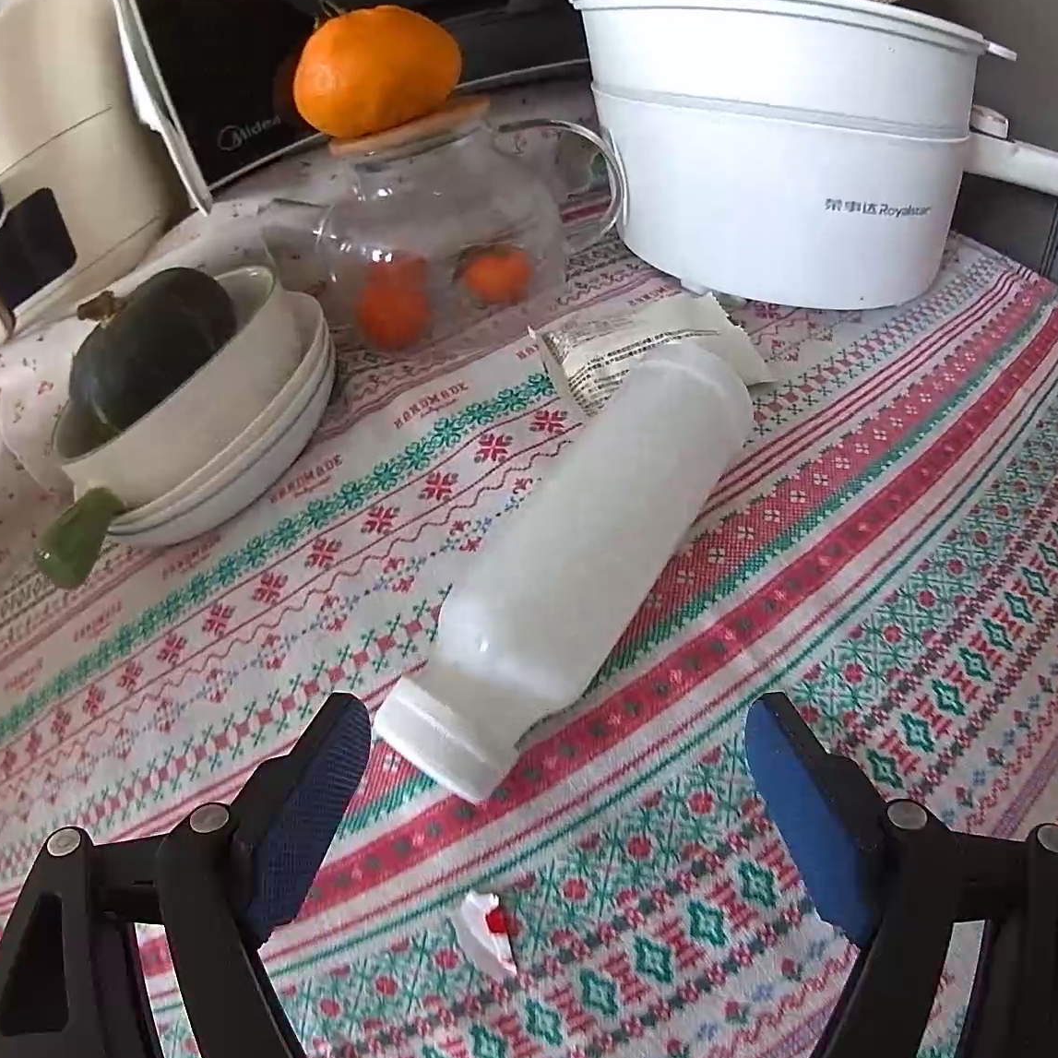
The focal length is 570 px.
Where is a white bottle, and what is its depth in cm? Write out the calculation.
Position in the image: (588, 565)
Endpoints: (507, 517), (641, 604)
Size in the image = sqrt((641 - 507)^2 + (604 - 517)^2) = 160 px
Actual size ≈ 4.7 cm
Distance = focal length * actual size / size in the image = 570 * 4.7 / 160 = 16.7 cm
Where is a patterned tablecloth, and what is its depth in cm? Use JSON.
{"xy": [948, 593], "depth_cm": 17.1}
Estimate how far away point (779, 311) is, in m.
0.272
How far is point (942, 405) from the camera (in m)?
0.221
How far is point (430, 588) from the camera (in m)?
0.204
